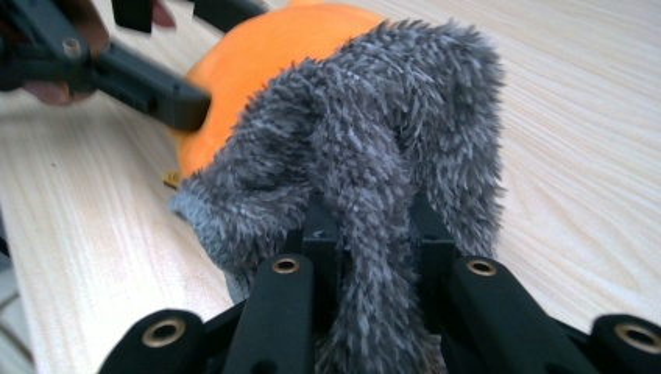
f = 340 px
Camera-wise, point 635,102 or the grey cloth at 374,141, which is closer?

The grey cloth at 374,141 is nearer the lens.

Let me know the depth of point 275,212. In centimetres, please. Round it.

9 centimetres from the camera.

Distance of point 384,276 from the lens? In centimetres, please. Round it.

Estimated at 7 centimetres.

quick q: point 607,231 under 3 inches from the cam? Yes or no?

no

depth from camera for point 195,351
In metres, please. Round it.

The camera is 0.05 metres from point 195,351.

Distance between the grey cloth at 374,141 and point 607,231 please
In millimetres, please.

About 172 millimetres, straight-line.

